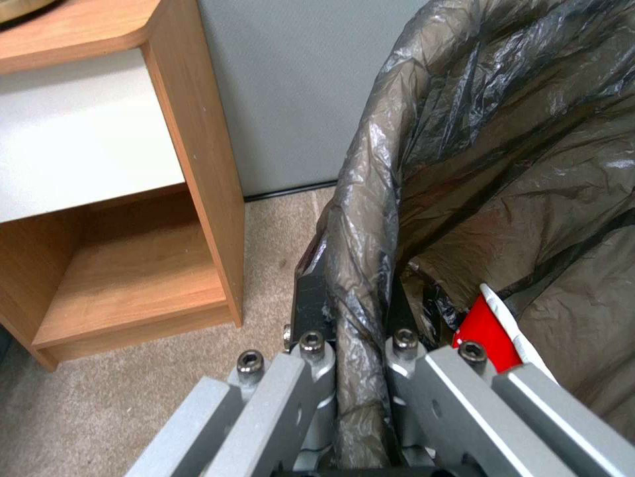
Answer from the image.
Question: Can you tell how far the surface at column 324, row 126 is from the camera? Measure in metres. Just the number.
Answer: 0.781

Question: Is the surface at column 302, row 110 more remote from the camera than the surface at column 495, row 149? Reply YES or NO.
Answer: YES

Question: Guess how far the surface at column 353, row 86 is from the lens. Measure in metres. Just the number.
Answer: 0.735

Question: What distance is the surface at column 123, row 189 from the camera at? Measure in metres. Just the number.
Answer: 0.452

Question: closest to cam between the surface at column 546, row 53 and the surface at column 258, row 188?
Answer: surface at column 546, row 53

